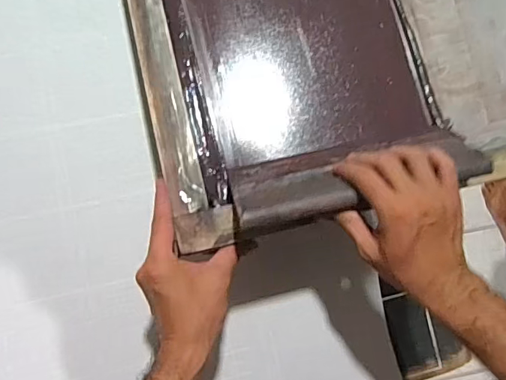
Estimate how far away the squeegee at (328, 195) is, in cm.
46.3
